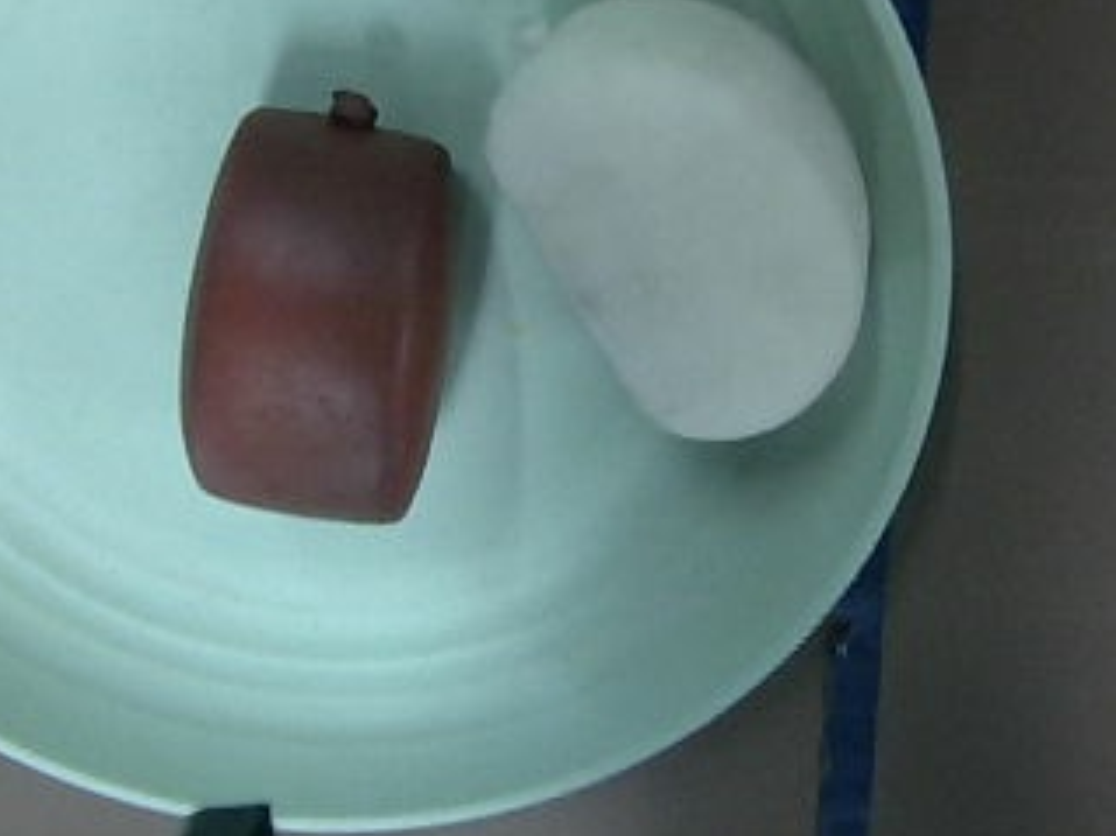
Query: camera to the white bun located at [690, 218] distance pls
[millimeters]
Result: 220 mm
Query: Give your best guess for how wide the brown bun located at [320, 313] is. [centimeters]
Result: 3.7 cm
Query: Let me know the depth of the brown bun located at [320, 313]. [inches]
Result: 8.9 in
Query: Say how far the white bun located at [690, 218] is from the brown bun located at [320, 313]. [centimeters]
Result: 5.3 cm
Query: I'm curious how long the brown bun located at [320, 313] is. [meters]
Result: 0.062 m
